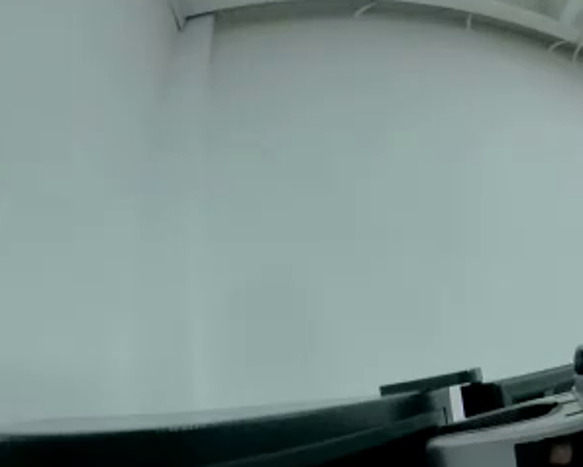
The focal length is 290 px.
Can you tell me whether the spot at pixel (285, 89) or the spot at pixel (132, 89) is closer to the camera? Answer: The spot at pixel (132, 89).
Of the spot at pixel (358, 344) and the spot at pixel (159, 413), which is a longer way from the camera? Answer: The spot at pixel (358, 344).
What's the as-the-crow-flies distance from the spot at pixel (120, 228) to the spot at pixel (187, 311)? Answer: 0.256 m.
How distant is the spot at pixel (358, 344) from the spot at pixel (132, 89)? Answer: 0.959 m.
